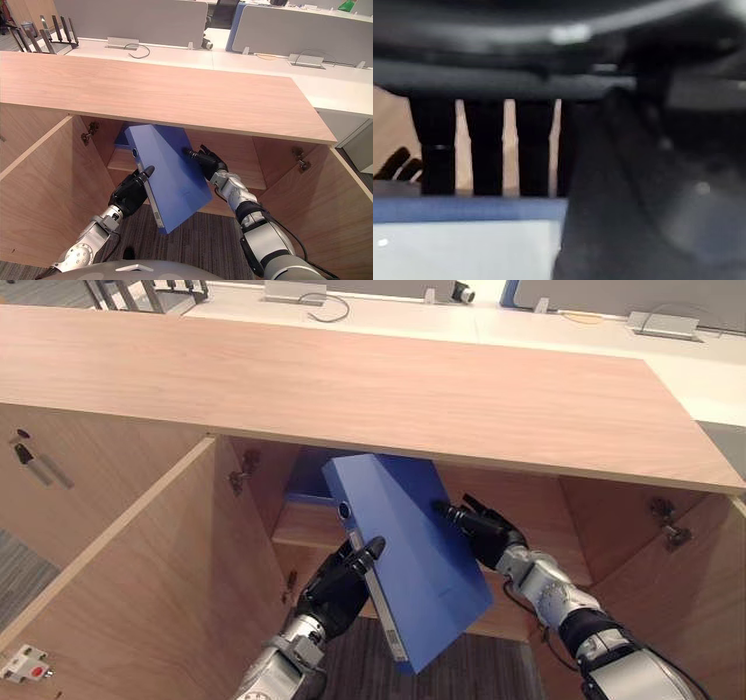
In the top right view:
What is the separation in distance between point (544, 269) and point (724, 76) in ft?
0.177

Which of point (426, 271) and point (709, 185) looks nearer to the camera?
point (709, 185)

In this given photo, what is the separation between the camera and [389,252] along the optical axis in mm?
61

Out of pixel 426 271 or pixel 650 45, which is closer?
pixel 650 45

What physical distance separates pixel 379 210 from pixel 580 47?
0.045 metres

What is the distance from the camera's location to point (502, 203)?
69 millimetres

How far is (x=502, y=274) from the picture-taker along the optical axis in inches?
2.92

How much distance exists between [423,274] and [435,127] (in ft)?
0.148

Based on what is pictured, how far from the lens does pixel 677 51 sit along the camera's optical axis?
1.86 inches

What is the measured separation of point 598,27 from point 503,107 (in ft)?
0.207

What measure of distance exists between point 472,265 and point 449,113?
4.5 cm

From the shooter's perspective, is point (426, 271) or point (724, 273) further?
point (426, 271)

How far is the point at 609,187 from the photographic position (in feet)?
0.172

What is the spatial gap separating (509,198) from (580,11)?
4.2 centimetres

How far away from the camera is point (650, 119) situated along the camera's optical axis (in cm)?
4.9

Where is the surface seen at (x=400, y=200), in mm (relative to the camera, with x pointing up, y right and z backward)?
(-12, -30, -58)

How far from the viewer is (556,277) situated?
0.204 feet

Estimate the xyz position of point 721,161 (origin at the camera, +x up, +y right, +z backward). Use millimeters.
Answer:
(-3, 19, -43)

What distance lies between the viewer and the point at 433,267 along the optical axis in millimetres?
68

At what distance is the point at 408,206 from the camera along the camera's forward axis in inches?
2.29

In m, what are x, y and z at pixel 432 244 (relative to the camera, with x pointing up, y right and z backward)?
(-0.021, -0.026, -0.064)
